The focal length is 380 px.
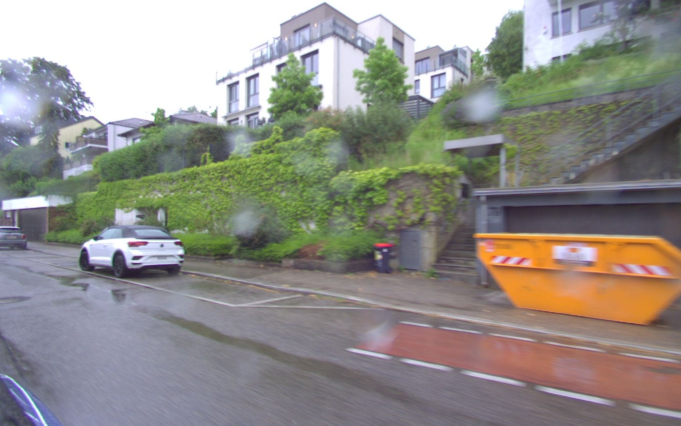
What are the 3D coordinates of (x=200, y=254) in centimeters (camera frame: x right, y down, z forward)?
(-572, 164, 1563)

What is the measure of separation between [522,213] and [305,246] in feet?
20.2

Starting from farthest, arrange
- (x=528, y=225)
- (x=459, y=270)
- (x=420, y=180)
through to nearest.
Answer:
(x=420, y=180) > (x=459, y=270) > (x=528, y=225)

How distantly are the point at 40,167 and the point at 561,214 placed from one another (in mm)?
67118

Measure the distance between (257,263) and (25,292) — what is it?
20.4 feet

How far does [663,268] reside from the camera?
242 inches

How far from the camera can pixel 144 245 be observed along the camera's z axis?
35.6 ft

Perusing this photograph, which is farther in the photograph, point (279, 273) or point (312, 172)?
point (312, 172)

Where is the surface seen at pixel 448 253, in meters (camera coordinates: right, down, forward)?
(3.22, 1.19, 11.46)

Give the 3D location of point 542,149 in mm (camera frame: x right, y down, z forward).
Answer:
(7971, -2422, 15175)

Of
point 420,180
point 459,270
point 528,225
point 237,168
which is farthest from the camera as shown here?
point 237,168

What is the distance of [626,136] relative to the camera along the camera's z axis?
44.5 ft

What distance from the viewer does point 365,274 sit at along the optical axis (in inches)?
428

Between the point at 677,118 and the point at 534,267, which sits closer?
the point at 534,267

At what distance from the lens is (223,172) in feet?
58.5

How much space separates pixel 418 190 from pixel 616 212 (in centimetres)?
488

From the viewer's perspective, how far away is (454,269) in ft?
35.2

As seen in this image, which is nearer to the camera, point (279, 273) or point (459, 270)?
point (459, 270)

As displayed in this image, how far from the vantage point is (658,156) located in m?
13.0

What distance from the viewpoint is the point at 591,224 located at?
8904 millimetres

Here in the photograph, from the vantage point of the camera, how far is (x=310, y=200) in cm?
1392

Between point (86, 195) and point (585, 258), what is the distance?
3275 centimetres

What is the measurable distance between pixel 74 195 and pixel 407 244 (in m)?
30.0
